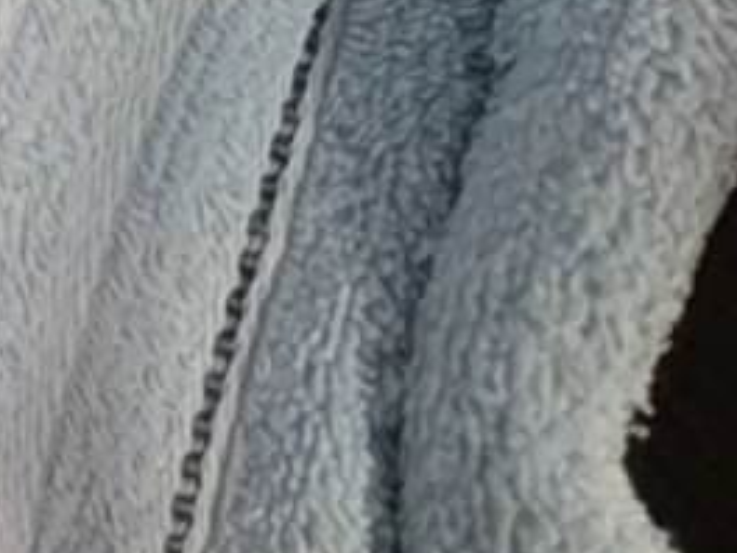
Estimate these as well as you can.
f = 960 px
<question>How far are the surface at (68, 280) and the surface at (18, 18) from each other? No need to be exact.</question>
<answer>2 centimetres.</answer>
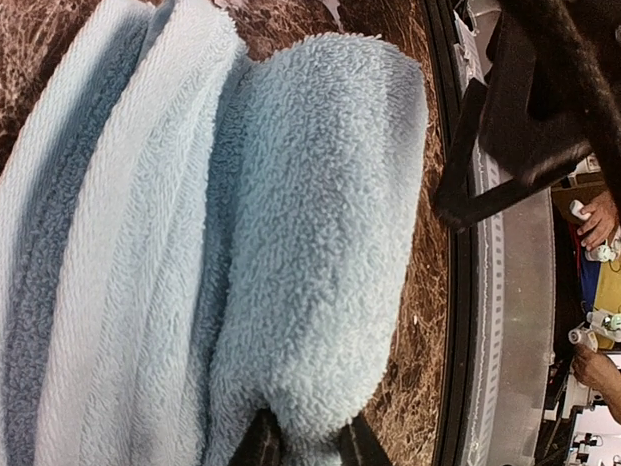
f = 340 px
<question>How far are the surface at (499, 437) and the surface at (186, 381) from each other? No need to be exact.</question>
<answer>38 centimetres.</answer>
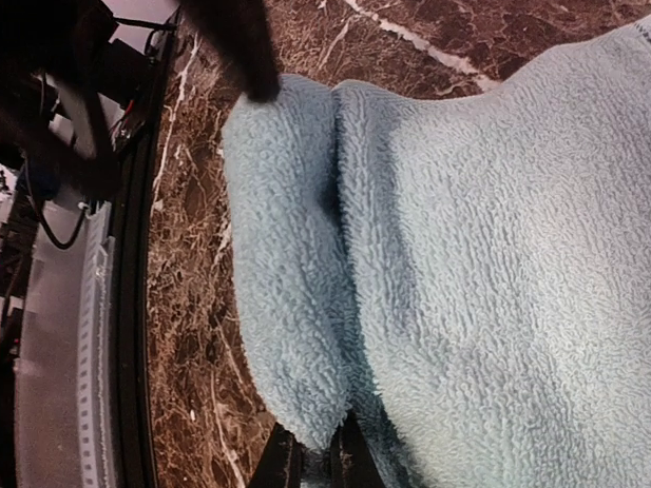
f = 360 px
<question>How far are the surface at (518, 274) and the surface at (321, 195) from each other? No need to be exact.</question>
<answer>5 centimetres.</answer>
